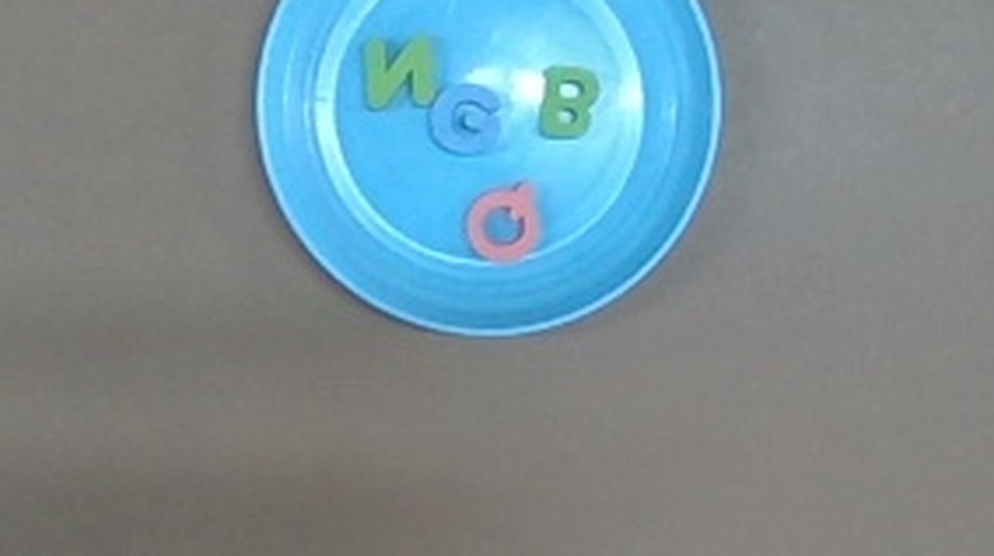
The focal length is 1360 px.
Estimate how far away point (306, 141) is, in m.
0.592
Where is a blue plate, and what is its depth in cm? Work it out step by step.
Location: (330, 183)
Edge pixels: (257, 103), (719, 103)
Apparent size = 719 - 257 = 462 px
True size ~ 19.8 cm
Distance from the camera = focal length * true size / apparent size = 1360 * 19.8 / 462 = 58.3 cm
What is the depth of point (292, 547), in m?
0.617
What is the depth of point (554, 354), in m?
0.608
